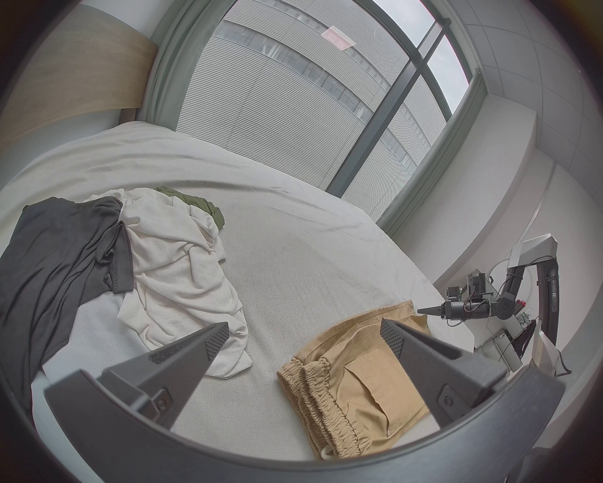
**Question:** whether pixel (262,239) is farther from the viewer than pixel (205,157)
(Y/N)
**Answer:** N

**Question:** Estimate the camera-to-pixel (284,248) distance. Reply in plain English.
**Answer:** It's about 377mm away.

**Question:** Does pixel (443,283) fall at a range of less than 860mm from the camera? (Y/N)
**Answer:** N

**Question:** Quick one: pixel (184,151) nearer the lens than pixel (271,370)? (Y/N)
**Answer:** N

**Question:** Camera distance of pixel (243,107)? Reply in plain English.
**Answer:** Pixel (243,107) sits about 845mm away.

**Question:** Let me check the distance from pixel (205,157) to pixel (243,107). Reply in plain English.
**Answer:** About 597mm apart.

